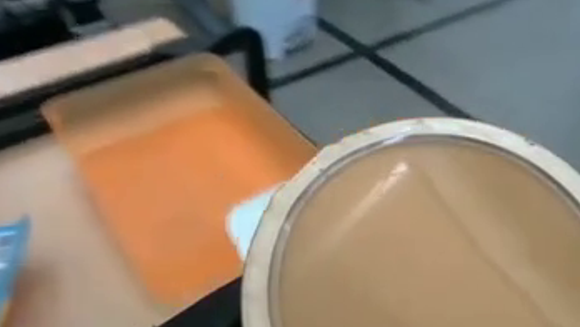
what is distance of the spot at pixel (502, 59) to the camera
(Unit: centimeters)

237.1 cm

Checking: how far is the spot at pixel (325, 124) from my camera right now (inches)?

81.7 in

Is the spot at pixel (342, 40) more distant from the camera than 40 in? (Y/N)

Y

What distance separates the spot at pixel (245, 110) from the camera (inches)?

24.0 in

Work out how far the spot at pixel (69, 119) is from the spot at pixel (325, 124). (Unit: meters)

1.530 m

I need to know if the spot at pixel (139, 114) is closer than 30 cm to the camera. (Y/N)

N

